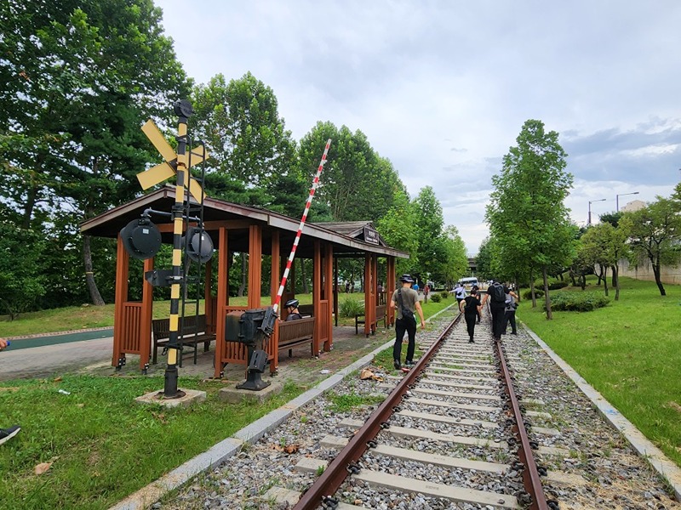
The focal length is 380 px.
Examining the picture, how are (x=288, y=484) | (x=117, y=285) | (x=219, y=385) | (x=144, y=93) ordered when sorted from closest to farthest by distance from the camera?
(x=288, y=484) < (x=219, y=385) < (x=117, y=285) < (x=144, y=93)

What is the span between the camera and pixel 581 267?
34.7 metres

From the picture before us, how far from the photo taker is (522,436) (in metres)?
4.05

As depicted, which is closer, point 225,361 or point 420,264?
point 225,361

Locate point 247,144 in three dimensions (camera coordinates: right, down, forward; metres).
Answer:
(-6.96, -8.30, 28.50)

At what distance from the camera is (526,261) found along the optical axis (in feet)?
57.2

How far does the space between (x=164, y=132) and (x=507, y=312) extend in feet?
69.4

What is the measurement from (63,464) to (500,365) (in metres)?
7.43

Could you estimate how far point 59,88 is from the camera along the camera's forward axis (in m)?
15.9

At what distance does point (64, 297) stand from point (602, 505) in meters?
26.2

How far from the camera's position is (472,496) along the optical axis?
3080 millimetres

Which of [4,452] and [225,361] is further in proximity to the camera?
[225,361]

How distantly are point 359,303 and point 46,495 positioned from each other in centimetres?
1631

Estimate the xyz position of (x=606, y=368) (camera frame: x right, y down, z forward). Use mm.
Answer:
(5170, 2208, 7414)

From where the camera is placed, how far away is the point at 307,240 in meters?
10.1

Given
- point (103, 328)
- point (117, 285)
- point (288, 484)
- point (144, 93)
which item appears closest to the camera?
point (288, 484)

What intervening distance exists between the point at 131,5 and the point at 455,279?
5110cm

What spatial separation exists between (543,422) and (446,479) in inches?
86.0

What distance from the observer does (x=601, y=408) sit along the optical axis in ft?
17.0

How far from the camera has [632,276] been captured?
41000 mm

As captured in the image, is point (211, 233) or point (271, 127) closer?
point (211, 233)

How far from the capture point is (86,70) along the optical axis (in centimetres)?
1817

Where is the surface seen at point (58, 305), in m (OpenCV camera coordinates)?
(-16.04, 2.88, 21.69)
